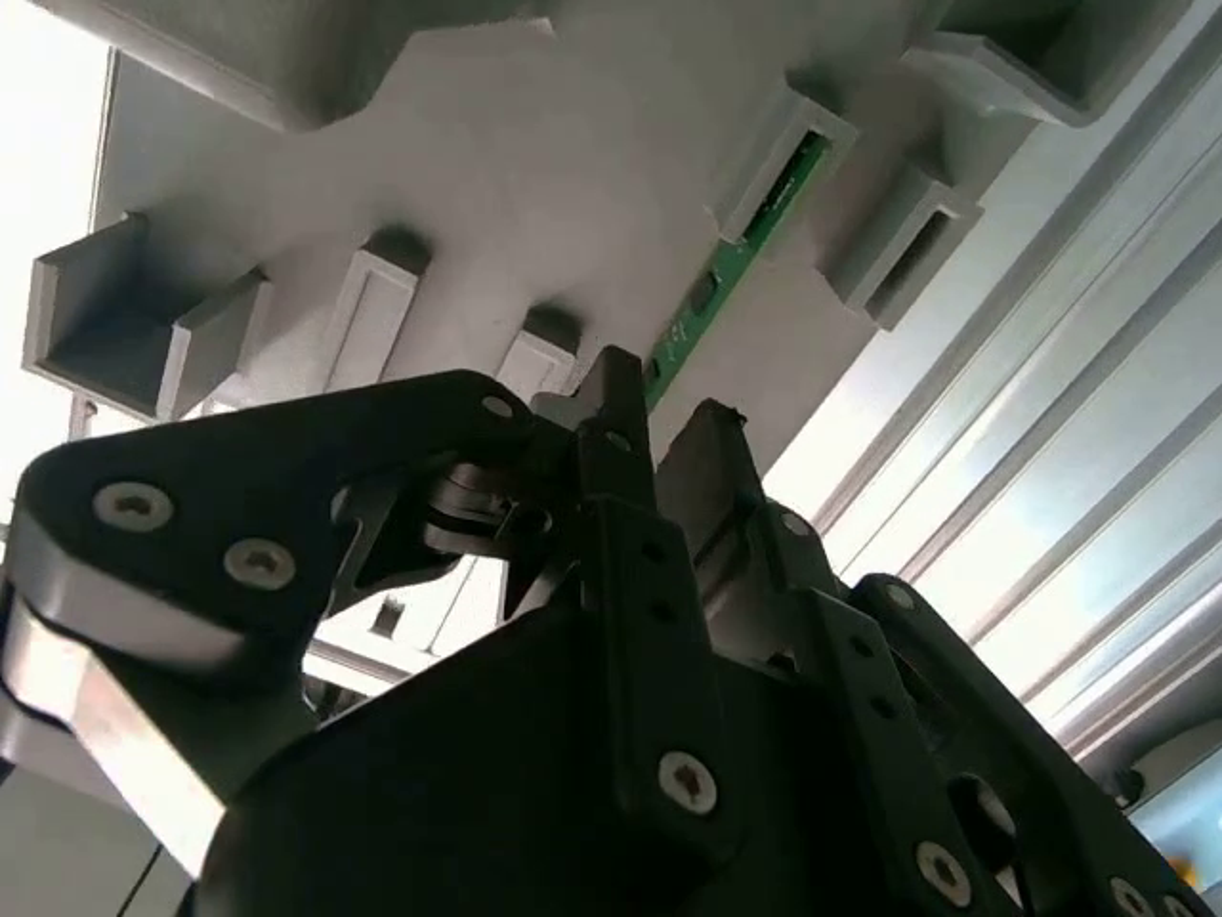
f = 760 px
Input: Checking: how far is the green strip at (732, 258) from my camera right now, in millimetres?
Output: Roughly 192 millimetres from the viewpoint.
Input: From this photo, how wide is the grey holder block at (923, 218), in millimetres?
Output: About 22 millimetres, judging by the image.
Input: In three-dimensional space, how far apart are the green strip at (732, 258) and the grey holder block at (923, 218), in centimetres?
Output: About 5 centimetres.
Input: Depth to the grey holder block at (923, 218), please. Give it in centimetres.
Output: Looks like 18 centimetres.
